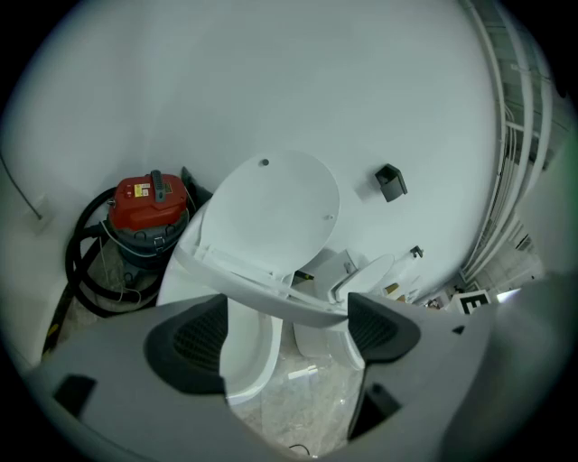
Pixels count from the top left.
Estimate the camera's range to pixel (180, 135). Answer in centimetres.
About 45.9 centimetres

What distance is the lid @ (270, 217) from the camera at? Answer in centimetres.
About 39.3 centimetres

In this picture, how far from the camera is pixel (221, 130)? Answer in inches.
About 18.9 inches

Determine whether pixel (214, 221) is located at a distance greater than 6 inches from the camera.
Yes

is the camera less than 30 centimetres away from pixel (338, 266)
No

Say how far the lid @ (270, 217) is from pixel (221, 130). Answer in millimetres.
About 467 millimetres

